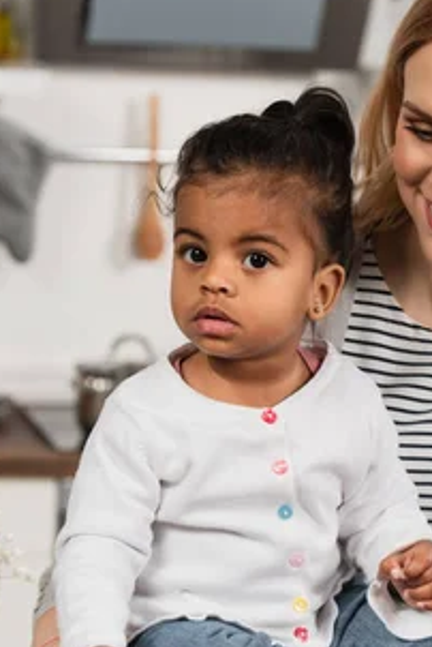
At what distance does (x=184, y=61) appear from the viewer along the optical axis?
4076 mm

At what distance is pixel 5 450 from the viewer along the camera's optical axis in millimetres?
3478

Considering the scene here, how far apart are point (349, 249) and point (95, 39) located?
2201 millimetres

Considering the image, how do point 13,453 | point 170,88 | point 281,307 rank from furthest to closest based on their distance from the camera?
point 170,88
point 13,453
point 281,307

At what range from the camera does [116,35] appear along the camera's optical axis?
12.9 feet

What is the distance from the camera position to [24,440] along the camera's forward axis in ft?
11.8

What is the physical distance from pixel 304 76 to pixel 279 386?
247 cm

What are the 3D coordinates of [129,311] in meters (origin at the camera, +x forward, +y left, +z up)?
(4.13, 0.18, 0.02)

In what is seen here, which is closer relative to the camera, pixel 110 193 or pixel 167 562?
pixel 167 562

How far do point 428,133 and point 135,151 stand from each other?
7.53ft

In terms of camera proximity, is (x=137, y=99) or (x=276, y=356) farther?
(x=137, y=99)

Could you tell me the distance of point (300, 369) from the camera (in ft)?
5.69

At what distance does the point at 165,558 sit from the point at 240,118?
1.20 ft

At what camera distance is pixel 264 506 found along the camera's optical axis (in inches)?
65.5

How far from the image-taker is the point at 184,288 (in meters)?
1.63

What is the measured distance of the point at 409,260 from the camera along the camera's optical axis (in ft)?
6.68

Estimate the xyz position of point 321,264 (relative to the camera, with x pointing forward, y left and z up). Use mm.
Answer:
(1704, -89, 49)

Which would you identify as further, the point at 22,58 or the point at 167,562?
the point at 22,58

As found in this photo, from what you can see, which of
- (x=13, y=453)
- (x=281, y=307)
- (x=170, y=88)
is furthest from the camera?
(x=170, y=88)

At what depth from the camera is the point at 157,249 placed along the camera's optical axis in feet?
13.4

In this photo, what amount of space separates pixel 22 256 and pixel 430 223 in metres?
2.20

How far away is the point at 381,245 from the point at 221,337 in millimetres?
466

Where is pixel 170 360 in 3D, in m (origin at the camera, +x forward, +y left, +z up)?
(1.70, 0.04, -0.03)
